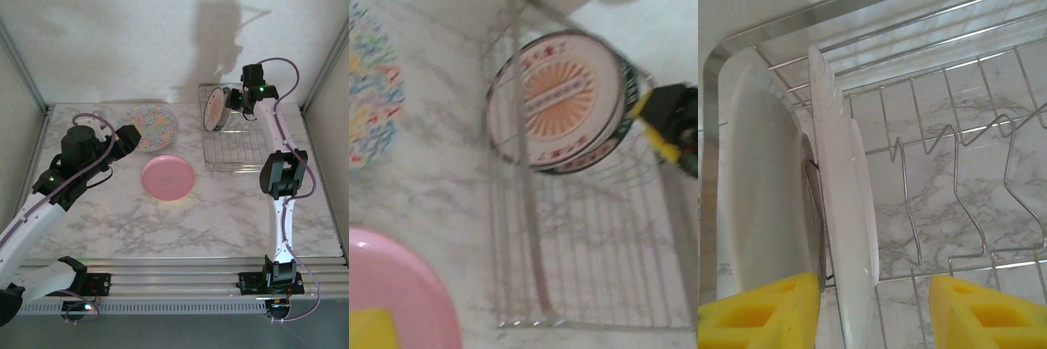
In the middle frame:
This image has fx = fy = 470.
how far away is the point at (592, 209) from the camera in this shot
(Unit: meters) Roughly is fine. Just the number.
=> 0.70
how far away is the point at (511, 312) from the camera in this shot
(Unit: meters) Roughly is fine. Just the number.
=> 0.52
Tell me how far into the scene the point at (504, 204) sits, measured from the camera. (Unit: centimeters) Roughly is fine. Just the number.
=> 58
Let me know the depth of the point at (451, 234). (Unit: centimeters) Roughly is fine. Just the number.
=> 51
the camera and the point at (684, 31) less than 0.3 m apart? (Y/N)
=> N
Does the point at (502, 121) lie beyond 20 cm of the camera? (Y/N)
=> Y
